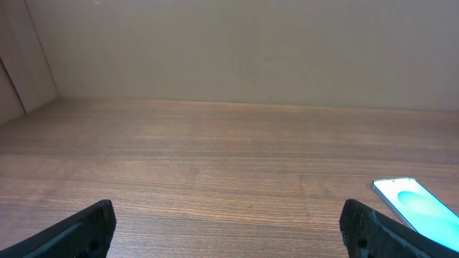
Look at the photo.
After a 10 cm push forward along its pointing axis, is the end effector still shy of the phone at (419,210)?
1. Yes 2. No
1. Yes
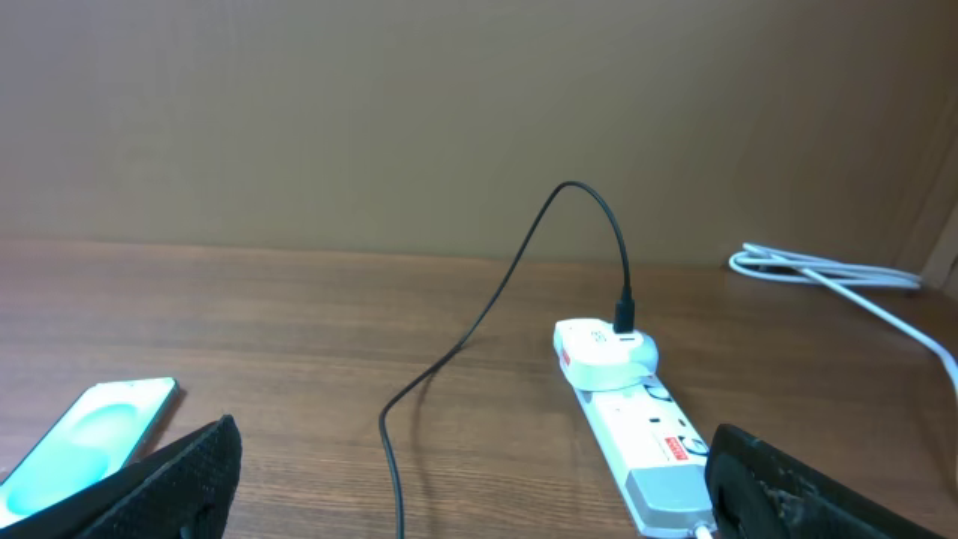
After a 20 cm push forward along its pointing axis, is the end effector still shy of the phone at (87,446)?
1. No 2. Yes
1. No
